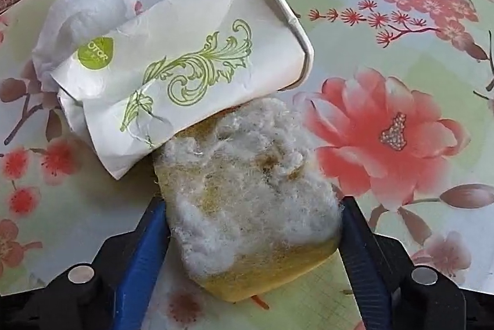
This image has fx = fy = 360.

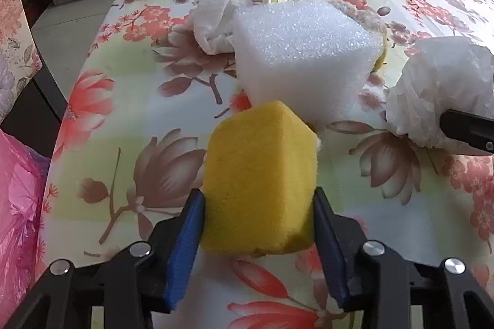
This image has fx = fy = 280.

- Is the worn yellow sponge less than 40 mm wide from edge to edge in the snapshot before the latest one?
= no
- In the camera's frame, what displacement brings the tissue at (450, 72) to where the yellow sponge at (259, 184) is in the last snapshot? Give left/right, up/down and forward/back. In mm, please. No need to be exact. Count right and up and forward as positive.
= [-115, -55, -28]
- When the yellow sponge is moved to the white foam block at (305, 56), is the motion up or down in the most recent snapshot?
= up
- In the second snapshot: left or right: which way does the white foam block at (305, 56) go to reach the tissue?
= right
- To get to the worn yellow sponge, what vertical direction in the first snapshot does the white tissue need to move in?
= down
